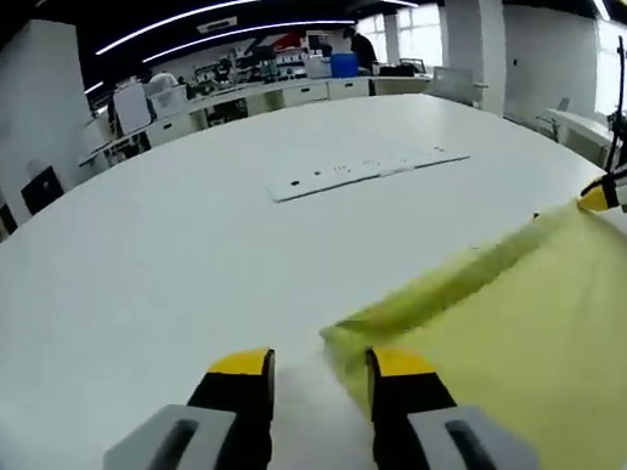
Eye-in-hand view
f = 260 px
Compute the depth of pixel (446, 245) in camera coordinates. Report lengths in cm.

around 19.5 centimetres

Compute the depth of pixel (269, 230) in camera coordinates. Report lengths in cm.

around 24.0 centimetres

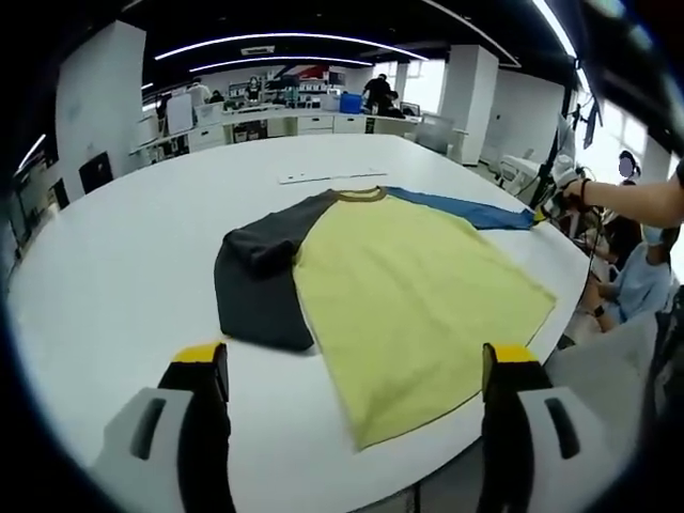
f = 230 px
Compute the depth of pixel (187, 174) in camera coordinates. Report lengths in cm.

around 55.2 centimetres

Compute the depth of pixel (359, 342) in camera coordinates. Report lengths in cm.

around 21.5 centimetres

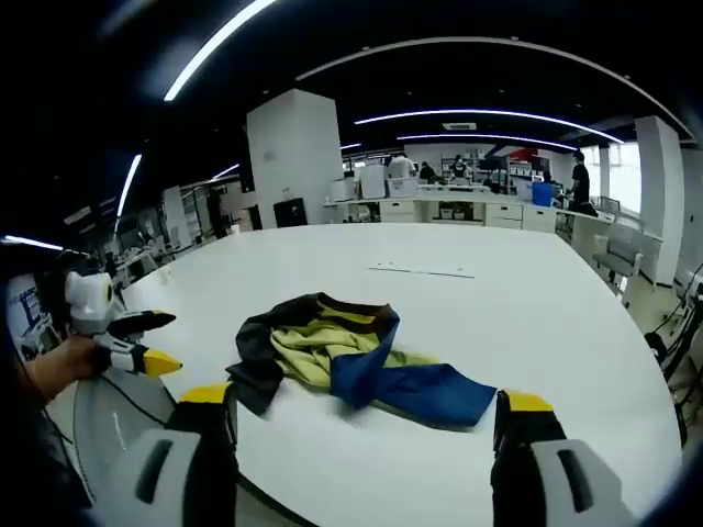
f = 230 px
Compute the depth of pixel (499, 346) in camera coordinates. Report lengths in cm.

around 31.7 centimetres

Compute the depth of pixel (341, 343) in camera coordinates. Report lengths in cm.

around 32.4 centimetres

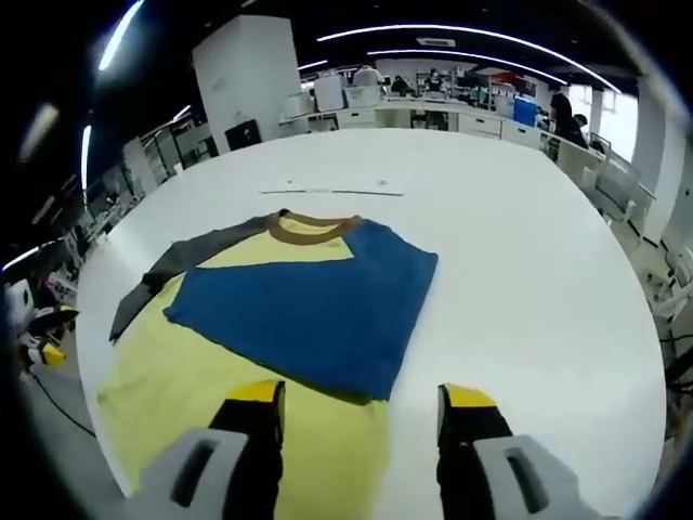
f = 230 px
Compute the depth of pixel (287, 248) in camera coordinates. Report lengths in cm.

around 27.0 centimetres

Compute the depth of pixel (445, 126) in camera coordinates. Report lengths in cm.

around 336.0 centimetres

